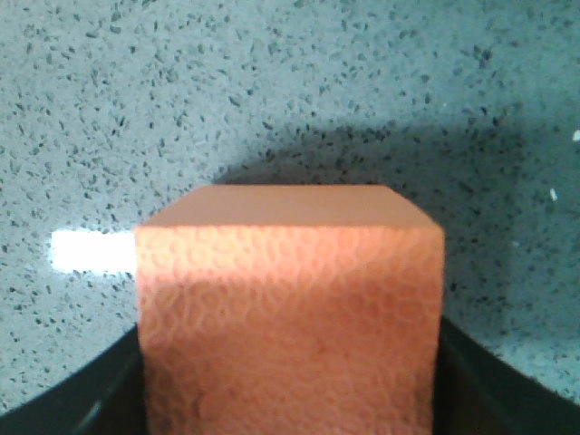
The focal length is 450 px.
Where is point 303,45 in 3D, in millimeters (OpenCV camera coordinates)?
(5, -50, 140)

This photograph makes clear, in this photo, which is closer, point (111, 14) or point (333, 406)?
point (333, 406)

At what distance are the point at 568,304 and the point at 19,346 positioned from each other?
0.630 feet

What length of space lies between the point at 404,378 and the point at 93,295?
123 mm

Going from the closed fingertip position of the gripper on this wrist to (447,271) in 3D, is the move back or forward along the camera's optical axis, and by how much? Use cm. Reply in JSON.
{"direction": "forward", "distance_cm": 3.0}

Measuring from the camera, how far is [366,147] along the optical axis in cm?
14.3

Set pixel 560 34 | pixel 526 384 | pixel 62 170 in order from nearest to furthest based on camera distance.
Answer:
pixel 526 384 → pixel 560 34 → pixel 62 170

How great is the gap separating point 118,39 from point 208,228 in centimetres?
9.3

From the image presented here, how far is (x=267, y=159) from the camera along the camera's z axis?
14.7 cm

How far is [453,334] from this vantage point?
0.289ft

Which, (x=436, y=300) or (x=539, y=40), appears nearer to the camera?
(x=436, y=300)

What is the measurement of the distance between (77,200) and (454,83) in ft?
0.427

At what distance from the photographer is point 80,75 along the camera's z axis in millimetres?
148

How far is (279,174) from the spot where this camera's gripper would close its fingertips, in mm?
53

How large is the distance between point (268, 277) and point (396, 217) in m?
0.030

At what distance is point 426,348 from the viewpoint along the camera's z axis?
3.36 inches

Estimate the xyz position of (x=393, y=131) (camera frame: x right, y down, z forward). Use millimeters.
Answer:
(34, -24, 142)

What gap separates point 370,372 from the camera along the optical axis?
0.082 meters

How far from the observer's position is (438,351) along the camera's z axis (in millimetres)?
87

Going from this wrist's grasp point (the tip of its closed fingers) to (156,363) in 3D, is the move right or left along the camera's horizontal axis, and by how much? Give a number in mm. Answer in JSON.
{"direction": "left", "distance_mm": 29}

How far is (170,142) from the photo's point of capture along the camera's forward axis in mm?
149

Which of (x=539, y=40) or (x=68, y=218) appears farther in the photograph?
(x=68, y=218)

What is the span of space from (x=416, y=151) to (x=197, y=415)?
0.345 feet

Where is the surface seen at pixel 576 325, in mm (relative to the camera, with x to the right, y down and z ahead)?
(94, 38, 146)

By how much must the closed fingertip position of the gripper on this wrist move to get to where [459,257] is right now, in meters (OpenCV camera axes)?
(0.053, -0.015, 0.029)

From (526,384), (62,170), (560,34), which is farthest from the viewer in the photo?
(62,170)

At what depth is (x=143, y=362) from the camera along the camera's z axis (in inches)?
3.49
